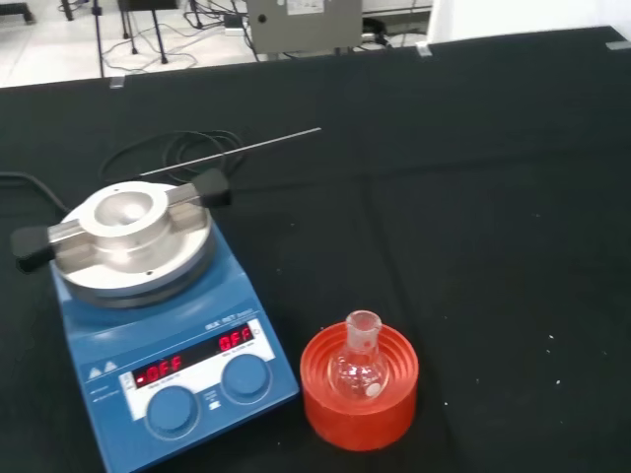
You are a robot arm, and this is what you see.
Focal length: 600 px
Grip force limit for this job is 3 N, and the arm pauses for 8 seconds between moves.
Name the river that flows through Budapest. The Danube
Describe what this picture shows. A blue hotplate with a metal heating block and a thin metal rod sits on a black surface beside a small glass flask in a red ring-shaped stand.
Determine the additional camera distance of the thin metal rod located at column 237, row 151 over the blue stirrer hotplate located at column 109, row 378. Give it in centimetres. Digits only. 31.6
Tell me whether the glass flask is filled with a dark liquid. No, the glass flask is clear and has no dark liquid in it.
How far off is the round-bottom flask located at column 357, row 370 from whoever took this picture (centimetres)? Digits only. 47.2
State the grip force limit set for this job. 3 N
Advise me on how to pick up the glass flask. Grip the neck gently and lift straight up.
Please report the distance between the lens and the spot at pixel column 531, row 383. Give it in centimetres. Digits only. 52.1
